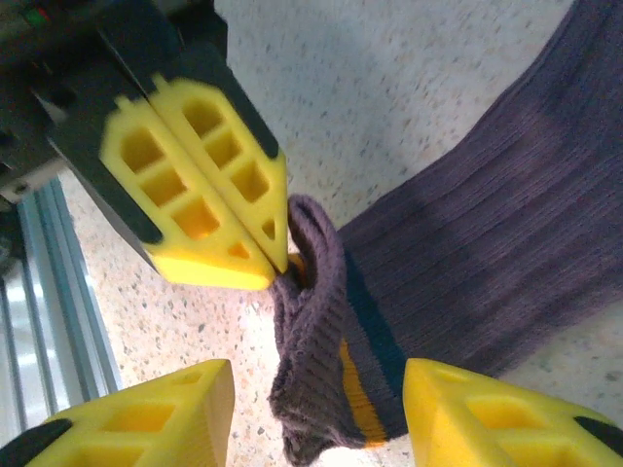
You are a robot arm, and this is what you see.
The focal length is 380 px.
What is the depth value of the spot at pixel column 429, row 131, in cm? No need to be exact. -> About 18cm
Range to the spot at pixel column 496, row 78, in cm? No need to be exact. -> About 17cm
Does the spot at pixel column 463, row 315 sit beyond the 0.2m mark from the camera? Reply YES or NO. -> NO
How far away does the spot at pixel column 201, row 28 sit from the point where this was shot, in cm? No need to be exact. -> About 14cm
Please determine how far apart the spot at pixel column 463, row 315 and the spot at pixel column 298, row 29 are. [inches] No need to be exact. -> About 8in
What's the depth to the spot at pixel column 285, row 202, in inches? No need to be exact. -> About 5in
